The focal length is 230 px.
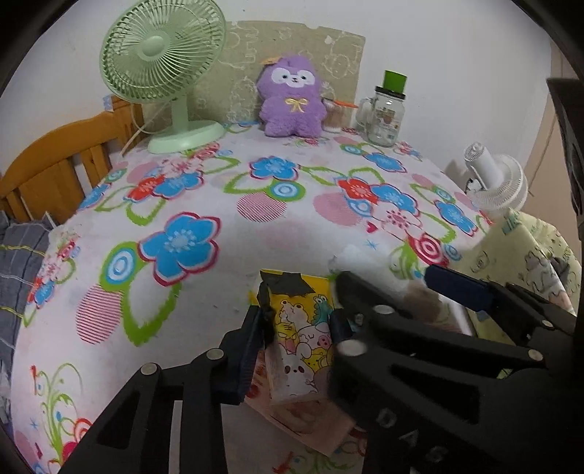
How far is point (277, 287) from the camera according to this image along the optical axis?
119 millimetres

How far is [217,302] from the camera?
0.516 ft

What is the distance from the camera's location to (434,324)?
0.510 ft

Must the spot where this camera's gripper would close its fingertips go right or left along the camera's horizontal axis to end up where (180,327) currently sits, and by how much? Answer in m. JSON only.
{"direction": "left", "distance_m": 0.081}

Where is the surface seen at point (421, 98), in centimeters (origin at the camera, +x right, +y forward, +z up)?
(38.5, 47.8, 47.4)

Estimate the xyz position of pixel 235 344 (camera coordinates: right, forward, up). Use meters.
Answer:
(-0.023, 0.083, -0.036)

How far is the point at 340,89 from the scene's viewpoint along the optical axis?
461 millimetres

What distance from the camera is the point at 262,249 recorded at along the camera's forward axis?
0.198 meters

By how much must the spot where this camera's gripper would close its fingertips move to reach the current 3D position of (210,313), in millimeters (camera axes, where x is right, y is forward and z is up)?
(-60, 21, -7)

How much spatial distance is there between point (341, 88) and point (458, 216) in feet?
1.427

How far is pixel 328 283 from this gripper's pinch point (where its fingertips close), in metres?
0.028

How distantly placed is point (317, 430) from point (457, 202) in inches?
15.97

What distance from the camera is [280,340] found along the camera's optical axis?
9.5cm

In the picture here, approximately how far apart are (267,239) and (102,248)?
7.34 inches

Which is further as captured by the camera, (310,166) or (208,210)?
(310,166)

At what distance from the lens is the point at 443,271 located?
0.130 m

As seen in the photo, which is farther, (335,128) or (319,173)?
(335,128)

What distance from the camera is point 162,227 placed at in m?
0.206

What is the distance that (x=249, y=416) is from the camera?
4.18 inches

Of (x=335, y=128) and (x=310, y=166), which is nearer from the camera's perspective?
(x=310, y=166)

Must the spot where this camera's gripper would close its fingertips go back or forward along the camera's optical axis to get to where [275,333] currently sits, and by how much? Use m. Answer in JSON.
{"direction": "back", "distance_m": 0.031}

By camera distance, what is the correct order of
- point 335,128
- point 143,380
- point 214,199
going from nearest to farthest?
point 143,380 < point 214,199 < point 335,128

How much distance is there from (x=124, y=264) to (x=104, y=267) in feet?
0.085

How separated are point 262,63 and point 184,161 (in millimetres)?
297

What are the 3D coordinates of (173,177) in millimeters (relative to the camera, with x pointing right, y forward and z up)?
(-174, 278, 112)

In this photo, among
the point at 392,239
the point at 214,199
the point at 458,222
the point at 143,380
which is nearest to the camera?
the point at 143,380

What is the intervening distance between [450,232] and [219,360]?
0.988 feet
